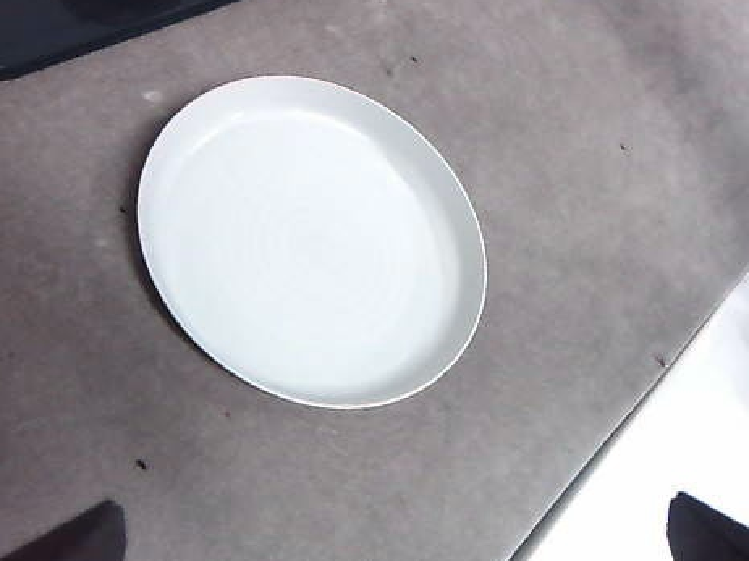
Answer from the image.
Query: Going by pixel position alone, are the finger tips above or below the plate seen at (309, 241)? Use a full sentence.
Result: In the image, the finger tips are below the plate seen at (309, 241).
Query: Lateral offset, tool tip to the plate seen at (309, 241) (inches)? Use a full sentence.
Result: The arm's lateral step to align the jaws with the plate seen at (309, 241) is 1.9 inches to the left.
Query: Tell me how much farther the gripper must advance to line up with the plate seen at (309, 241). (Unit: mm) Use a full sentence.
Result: The forward offset of the plate seen at (309, 241) from the gripper's fingertips along the gripper's axis is 277 millimetres.
